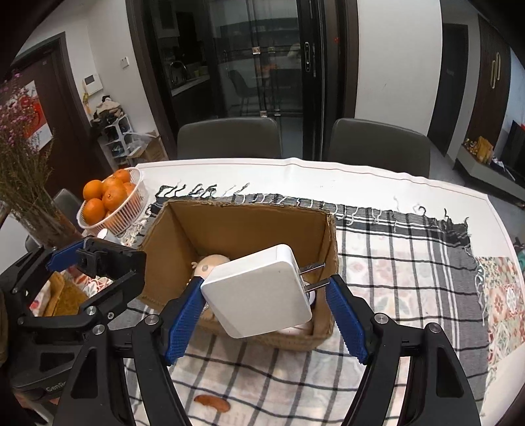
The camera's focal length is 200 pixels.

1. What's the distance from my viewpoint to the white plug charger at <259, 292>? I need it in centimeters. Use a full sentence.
The depth at the white plug charger at <259, 292> is 10.1 cm.
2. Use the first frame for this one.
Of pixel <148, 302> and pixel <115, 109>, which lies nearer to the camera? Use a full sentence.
Between pixel <115, 109> and pixel <148, 302>, the nearer to the camera turns out to be pixel <148, 302>.
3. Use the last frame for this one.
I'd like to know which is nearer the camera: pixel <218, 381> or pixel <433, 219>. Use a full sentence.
Between pixel <433, 219> and pixel <218, 381>, the nearer to the camera turns out to be pixel <218, 381>.
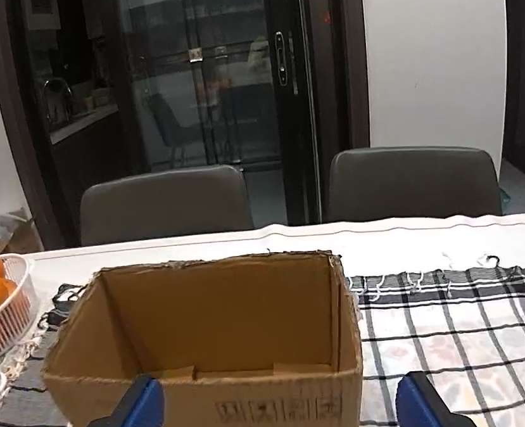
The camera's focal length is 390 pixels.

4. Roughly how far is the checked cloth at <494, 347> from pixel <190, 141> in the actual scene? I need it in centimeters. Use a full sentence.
The checked cloth at <494, 347> and pixel <190, 141> sit about 147.1 cm from each other.
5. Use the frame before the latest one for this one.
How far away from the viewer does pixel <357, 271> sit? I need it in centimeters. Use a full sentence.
Judging by eye, pixel <357, 271> is 33.3 cm from the camera.
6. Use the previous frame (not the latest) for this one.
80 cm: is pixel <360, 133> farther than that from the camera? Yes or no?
no
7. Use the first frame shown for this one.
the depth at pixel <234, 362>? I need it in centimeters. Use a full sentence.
From where the picture was taken, pixel <234, 362> is about 25.4 cm away.
